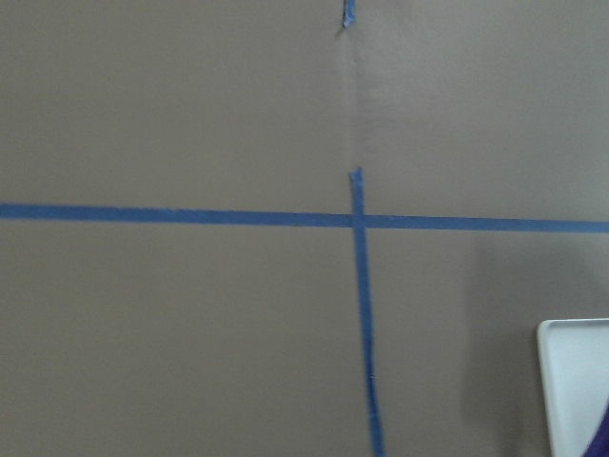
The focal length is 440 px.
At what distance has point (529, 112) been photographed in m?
0.386

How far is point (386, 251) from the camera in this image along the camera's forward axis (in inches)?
13.21

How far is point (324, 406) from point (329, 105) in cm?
22.3

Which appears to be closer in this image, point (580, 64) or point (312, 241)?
point (312, 241)

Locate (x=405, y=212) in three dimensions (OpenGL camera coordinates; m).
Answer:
(0.078, 0.014, -0.344)

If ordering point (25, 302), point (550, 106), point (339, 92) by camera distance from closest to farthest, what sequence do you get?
point (25, 302) → point (339, 92) → point (550, 106)

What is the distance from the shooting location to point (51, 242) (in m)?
0.286

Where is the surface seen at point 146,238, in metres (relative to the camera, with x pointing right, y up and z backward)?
(-0.107, -0.005, -0.299)

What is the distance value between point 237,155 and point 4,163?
151 mm

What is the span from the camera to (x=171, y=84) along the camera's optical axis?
1.047 ft

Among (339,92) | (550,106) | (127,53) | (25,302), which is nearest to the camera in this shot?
(25,302)

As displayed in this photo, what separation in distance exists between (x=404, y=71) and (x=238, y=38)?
0.137 meters

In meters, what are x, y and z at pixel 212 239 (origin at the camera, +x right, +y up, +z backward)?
(-0.064, -0.006, -0.308)

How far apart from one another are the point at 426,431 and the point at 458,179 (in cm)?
19.4

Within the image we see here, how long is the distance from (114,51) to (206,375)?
235 millimetres

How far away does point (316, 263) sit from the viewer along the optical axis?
0.322m

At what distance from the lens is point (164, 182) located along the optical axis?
307 millimetres

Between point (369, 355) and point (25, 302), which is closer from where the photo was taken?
point (25, 302)

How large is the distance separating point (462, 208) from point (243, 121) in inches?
7.33

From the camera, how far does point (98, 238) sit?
0.959 ft

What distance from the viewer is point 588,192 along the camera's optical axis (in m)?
0.387

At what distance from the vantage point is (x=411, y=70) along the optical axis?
14.42 inches
